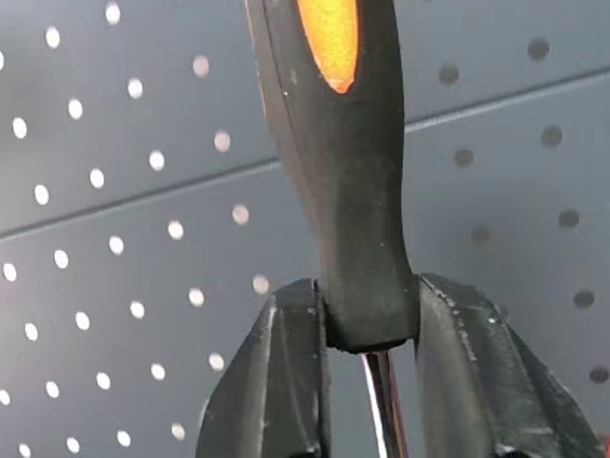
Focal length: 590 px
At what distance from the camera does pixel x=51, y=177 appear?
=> 221 millimetres.
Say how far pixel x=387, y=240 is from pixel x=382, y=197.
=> 7 millimetres.
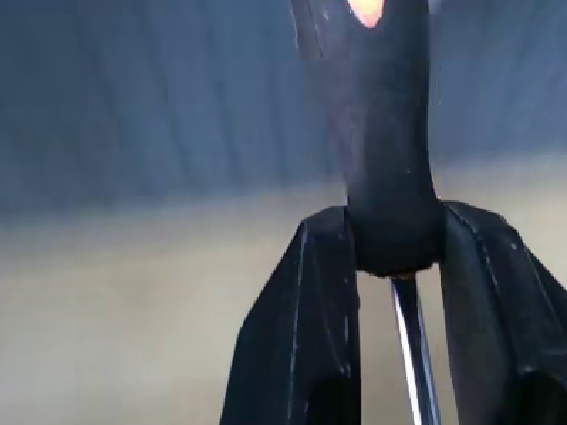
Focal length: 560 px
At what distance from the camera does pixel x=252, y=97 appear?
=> 289 millimetres.
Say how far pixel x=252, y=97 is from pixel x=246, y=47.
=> 32 millimetres.
